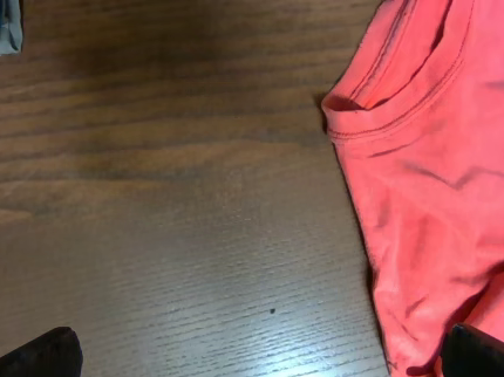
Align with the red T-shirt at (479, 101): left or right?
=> Right
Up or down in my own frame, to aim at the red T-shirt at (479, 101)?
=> Up
